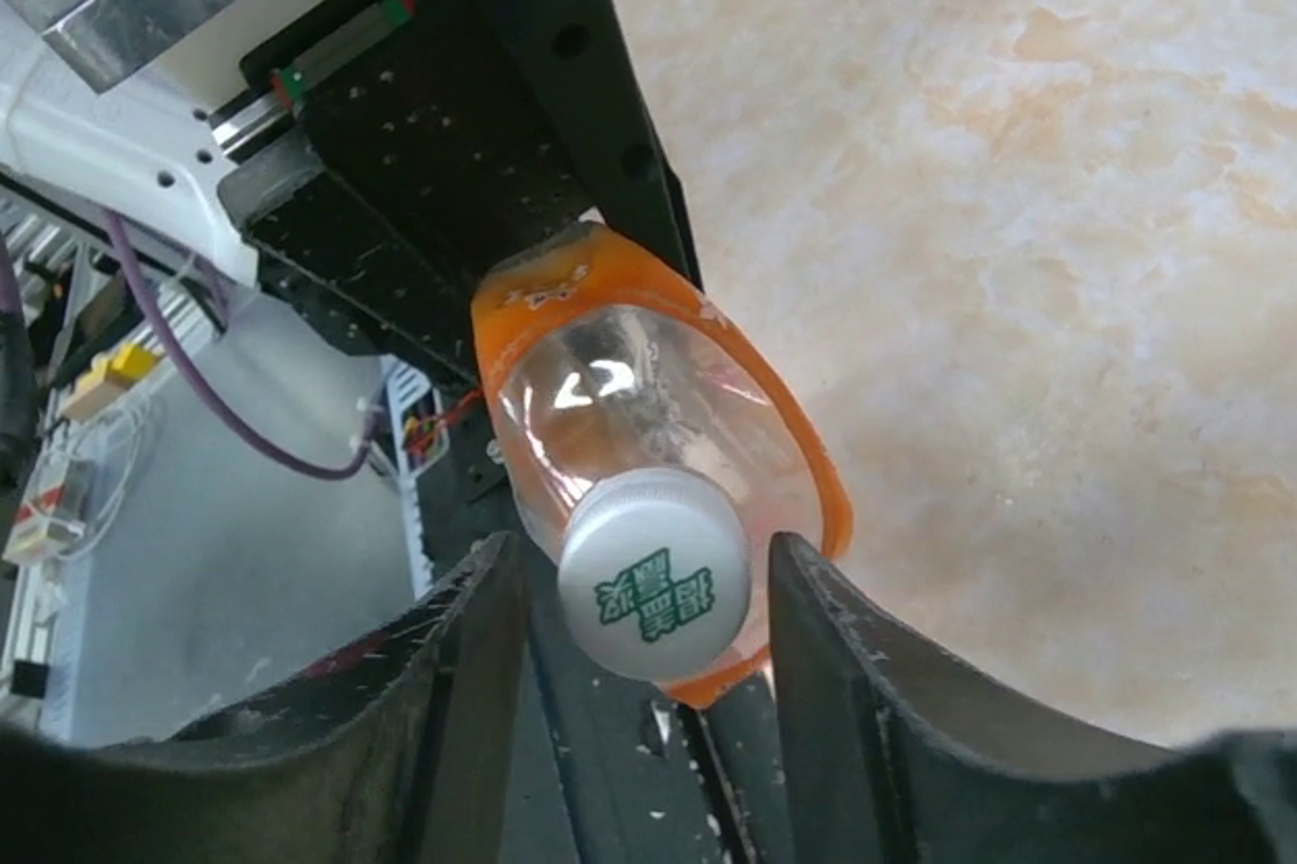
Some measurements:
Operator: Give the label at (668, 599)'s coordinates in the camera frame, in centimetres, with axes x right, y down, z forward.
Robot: [-0.1, 2.6, 13.4]
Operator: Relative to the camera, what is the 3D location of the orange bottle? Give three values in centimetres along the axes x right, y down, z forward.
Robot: [-1.3, 0.2, 16.4]
